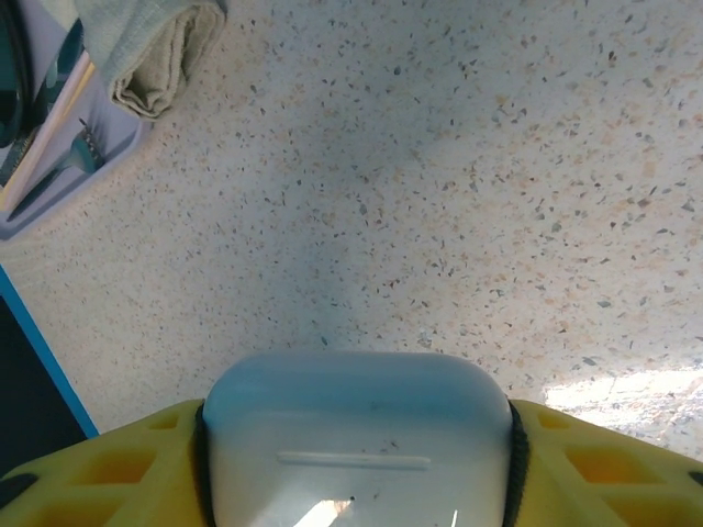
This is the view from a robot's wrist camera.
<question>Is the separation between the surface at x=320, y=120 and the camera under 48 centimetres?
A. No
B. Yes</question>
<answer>B</answer>
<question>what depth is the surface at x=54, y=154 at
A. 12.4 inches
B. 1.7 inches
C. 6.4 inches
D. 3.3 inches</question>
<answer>A</answer>
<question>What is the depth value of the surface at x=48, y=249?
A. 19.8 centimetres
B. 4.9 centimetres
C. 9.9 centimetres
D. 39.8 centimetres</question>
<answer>D</answer>
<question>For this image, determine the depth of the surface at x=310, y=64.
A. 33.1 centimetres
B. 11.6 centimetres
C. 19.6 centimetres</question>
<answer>C</answer>
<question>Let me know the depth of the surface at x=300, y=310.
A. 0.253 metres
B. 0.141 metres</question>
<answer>A</answer>
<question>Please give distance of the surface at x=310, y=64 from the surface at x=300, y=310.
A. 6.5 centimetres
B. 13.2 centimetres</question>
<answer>B</answer>
